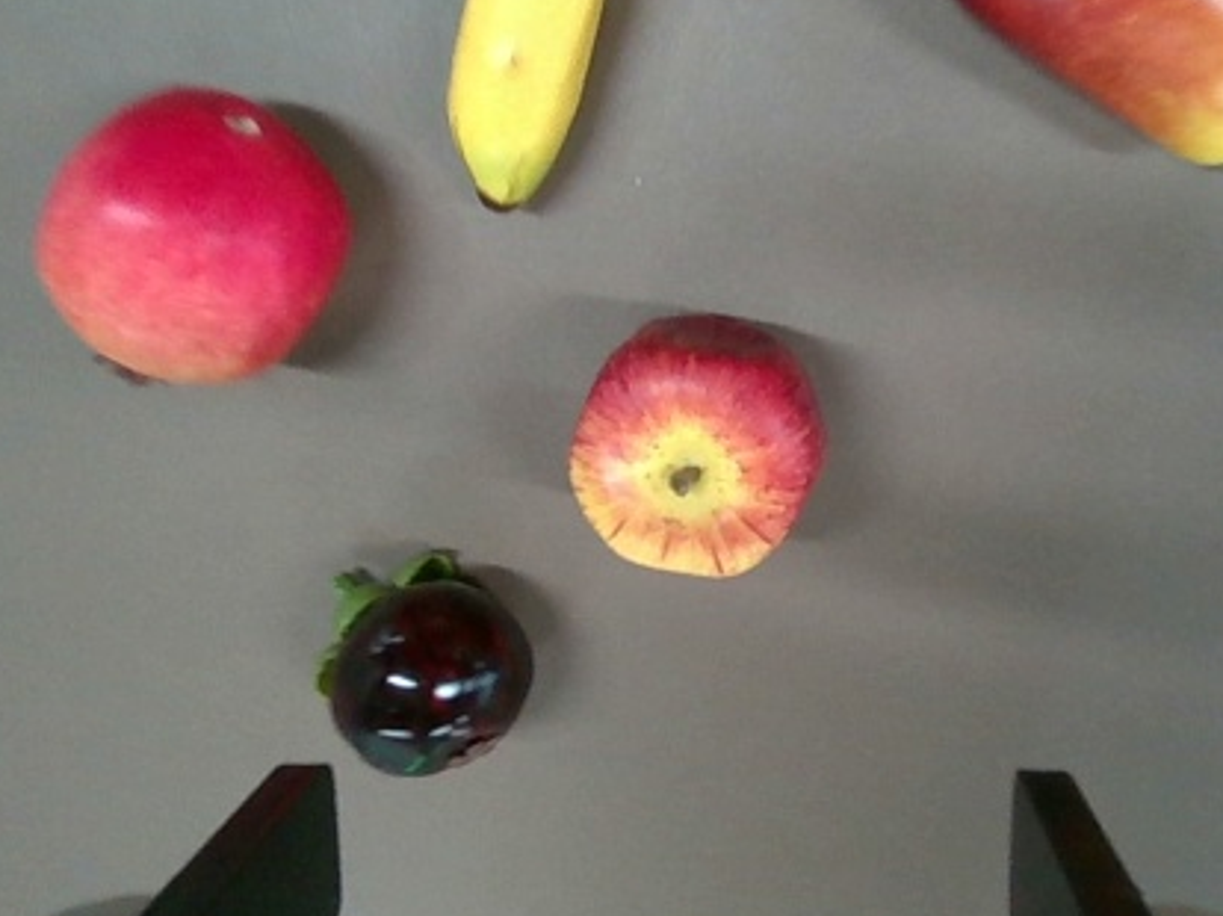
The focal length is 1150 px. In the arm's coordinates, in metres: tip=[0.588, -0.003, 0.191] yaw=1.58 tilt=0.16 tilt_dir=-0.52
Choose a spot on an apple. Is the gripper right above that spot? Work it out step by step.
Apple: at (698, 444)
Where the gripper would land: (747, 524)
Offset right in the picture ≈ -0.012 m
Offset up in the picture ≈ 0.021 m
Picture right, in the arm's axes = (cos(yaw), sin(yaw)) = (cos(1.58), sin(1.58)) = (-0.009, 1.000)
Picture up, in the arm's axes = (-sin(yaw), cos(yaw)) = (-1.000, -0.009)
Move = offset right · picture right + offset up · picture up = -0.012 · (-0.009, 1.000) + 0.021 · (-1.000, -0.009) = (-0.021, -0.012) m
Goal = tip + move = (0.588, -0.003) + (-0.021, -0.012) = (0.567, -0.015) m
Distance to move = √((-0.021)² + (-0.012)²) = 0.024 m
Lined up (within 0.02 m)? 0.024 ≥ 0.02, so no
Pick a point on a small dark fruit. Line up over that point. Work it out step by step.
Small dark fruit: at (423, 681)
Where the gripper would land: (747, 524)
Offset right in the picture ≈ -0.097 m
Offset up in the picture ≈ -0.055 m
Picture right, in the arm's axes = (cos(yaw), sin(yaw)) = (cos(1.58), sin(1.58)) = (-0.009, 1.000)
Picture up, in the arm's axes = (-sin(yaw), cos(yaw)) = (-1.000, -0.009)
Move = offset right · picture right + offset up · picture up = -0.097 · (-0.009, 1.000) + (-0.055) · (-1.000, -0.009) = (0.056, -0.097) m
Goal = tip + move = (0.588, -0.003) + (0.056, -0.097) = (0.644, -0.100) m
Distance to move = √(0.056² + (-0.097)²) = 0.112 m
Lined up already (within 0.02 m)? 0.112 ≥ 0.02, so no
